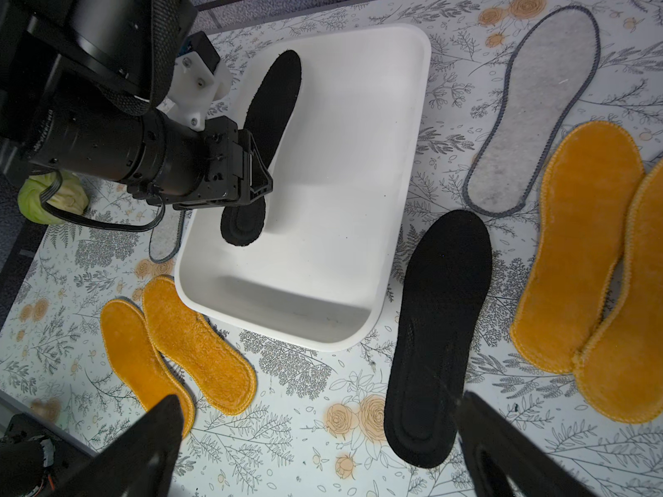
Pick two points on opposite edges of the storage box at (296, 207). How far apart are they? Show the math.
Physical size ≈ 35.4 cm
Edges: (267, 336), (337, 32)
Size in pixels = √((337 − 267)² + (336 − 32)²) = 312 px
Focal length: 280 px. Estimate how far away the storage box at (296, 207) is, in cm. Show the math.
Depth = focal length × physical size ÷ size in pixels = 280 × 35.4 ÷ 312 = 31.8 cm
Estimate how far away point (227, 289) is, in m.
0.371
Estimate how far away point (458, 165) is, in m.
0.326
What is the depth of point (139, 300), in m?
0.433
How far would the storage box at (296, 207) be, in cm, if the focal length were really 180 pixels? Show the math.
Depth = focal length × physical size ÷ size in pixels = 180 × 35.4 ÷ 312 = 20.4 cm
